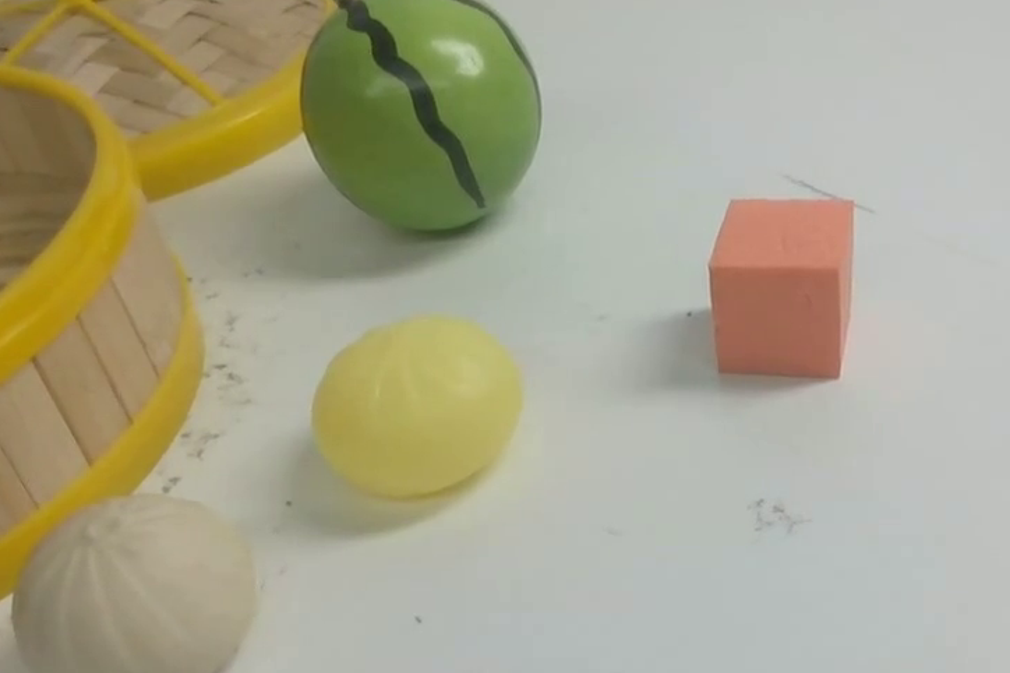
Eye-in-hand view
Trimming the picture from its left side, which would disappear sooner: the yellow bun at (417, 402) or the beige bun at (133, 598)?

the beige bun

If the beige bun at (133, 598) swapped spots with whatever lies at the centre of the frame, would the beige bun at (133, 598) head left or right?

right

